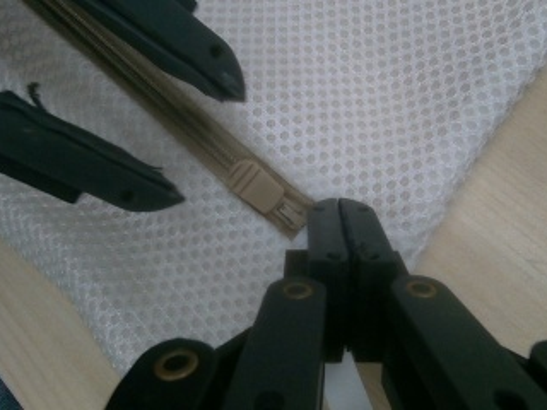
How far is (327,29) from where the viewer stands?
0.398 ft

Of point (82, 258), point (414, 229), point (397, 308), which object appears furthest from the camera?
point (82, 258)

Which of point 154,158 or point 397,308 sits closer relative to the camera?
point 397,308

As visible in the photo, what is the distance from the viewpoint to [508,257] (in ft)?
0.331

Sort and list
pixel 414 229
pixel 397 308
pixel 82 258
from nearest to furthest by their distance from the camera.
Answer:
pixel 397 308 → pixel 414 229 → pixel 82 258

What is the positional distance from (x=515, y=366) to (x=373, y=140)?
77 mm

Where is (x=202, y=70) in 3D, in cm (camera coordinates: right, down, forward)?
(-1.6, -3.1, 8.6)

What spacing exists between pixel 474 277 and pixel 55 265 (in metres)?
0.131

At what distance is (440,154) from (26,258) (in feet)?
0.462

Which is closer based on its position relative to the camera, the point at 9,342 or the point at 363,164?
the point at 363,164

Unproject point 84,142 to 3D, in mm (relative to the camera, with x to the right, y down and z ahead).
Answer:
(-39, -13, 81)

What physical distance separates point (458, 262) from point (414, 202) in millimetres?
23

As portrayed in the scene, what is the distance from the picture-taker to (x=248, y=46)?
125mm

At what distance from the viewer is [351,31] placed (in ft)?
0.392

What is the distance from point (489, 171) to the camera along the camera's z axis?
0.105 m

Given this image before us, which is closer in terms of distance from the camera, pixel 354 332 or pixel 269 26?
pixel 354 332

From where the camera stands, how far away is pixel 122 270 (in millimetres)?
114

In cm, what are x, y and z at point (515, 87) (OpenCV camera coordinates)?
(7.1, -3.4, 10.3)

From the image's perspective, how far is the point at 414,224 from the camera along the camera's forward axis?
0.099m

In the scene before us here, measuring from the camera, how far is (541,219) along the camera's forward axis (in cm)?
10.0

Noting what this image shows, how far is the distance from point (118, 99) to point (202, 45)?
60mm

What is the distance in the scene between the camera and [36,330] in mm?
131

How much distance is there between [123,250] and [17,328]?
52 millimetres
